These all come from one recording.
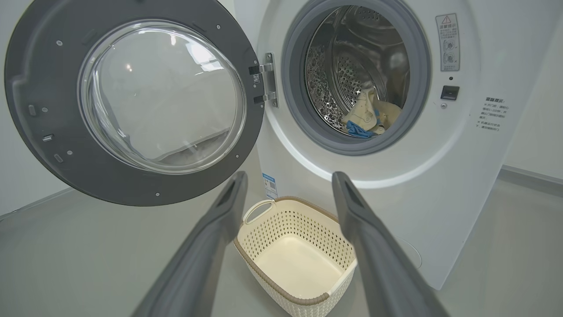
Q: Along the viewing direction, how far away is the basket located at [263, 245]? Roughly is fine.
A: About 62 centimeters.
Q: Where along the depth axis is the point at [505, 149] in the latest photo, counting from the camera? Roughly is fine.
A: About 30 centimeters.
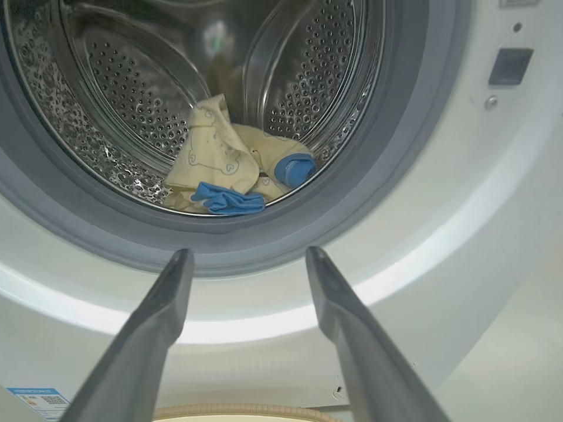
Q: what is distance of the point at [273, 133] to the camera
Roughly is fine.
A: About 46 centimeters.
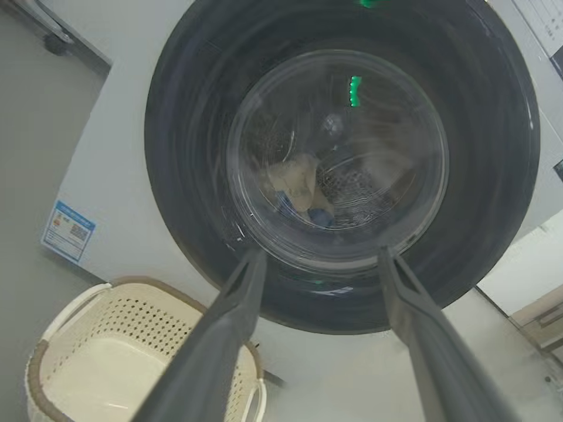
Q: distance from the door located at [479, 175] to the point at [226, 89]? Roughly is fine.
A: About 33 centimeters.
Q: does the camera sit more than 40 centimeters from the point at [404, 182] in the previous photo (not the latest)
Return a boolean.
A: False
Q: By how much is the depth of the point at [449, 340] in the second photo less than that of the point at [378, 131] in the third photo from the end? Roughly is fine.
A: 26 centimeters.
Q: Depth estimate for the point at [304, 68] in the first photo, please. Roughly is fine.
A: About 55 centimeters.
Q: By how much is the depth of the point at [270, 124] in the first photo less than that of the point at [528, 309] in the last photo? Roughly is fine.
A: 204 centimeters.
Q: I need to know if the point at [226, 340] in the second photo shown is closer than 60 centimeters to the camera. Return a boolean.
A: True
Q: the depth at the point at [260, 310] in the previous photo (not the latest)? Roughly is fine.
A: About 26 centimeters.
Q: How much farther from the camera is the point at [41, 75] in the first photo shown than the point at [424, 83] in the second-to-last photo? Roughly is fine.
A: 10 centimeters.
